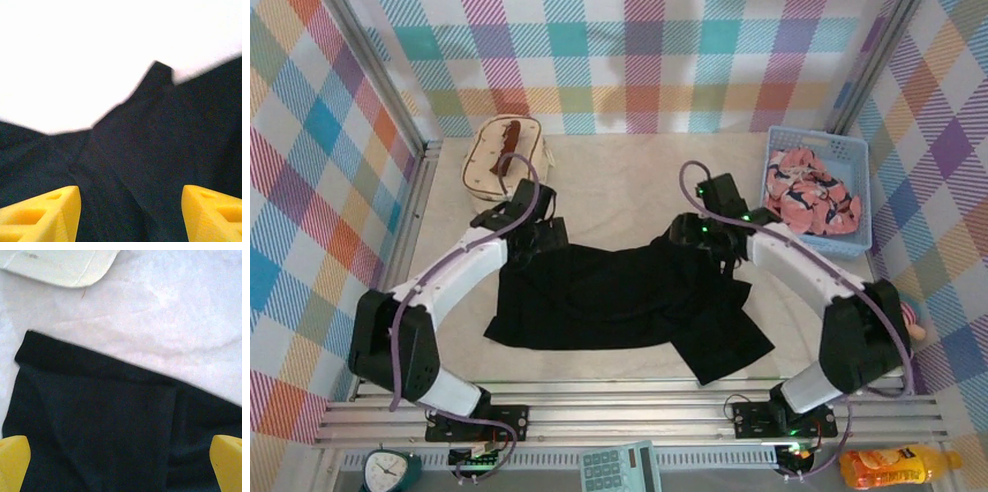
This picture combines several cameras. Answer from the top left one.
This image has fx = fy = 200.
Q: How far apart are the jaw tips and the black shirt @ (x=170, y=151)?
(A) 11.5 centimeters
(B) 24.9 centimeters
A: (A)
